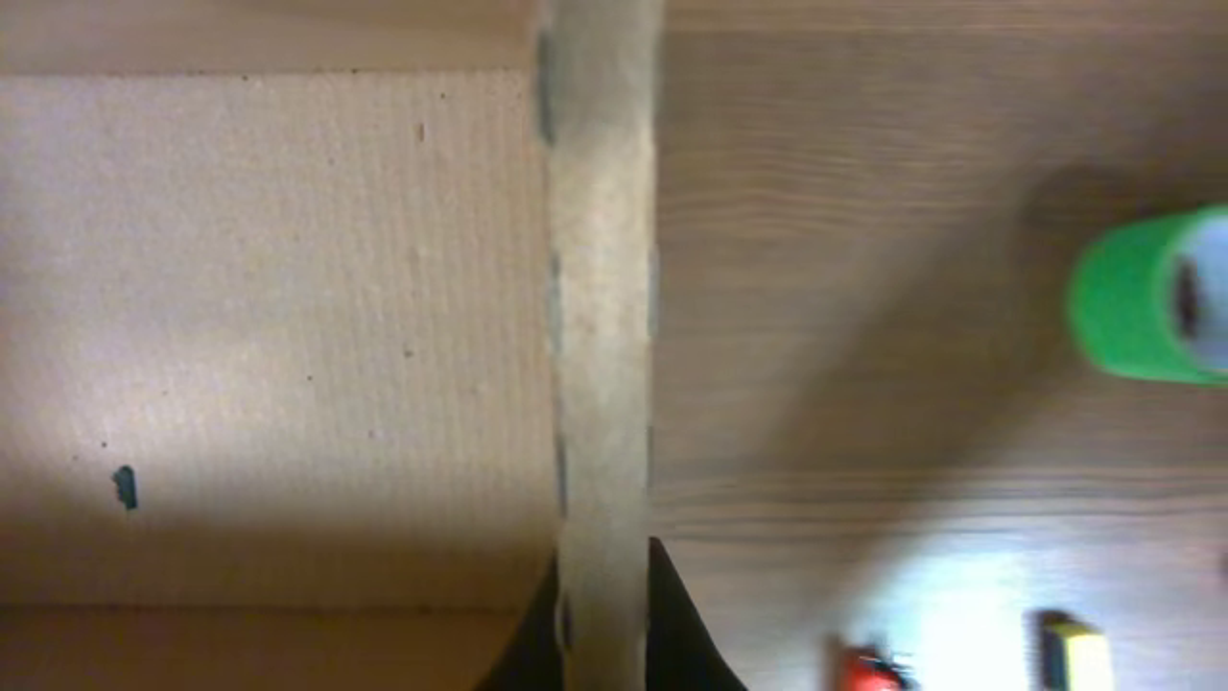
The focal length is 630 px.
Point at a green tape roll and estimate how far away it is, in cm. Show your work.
Pixel: (1148, 288)
Edge pixels: (1147, 221), (1147, 379)
Apparent span = 379 - 221 = 158 px
Real span ≈ 8.2 cm
Depth = focal length · real span / apparent span = 630 · 8.2 / 158 = 32.7 cm
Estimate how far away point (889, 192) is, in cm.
33.4
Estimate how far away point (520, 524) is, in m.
0.15
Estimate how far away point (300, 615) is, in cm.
15.8
